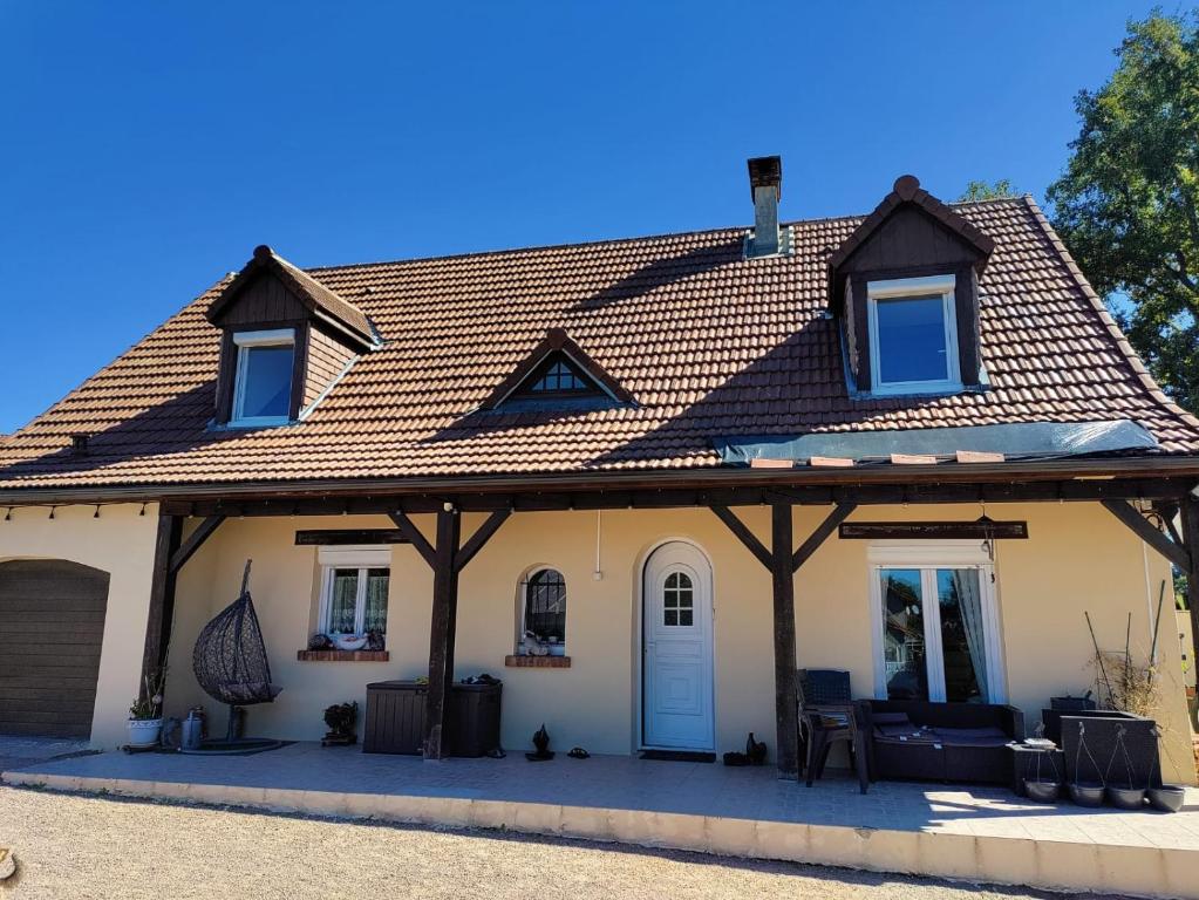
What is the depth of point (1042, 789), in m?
6.461
